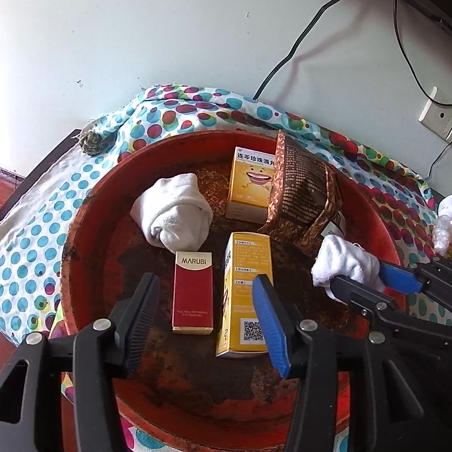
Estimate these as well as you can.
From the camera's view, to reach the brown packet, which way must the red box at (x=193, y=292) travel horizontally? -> right
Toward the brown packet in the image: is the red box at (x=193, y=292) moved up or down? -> up
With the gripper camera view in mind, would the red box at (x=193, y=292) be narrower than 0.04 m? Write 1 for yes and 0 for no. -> 1
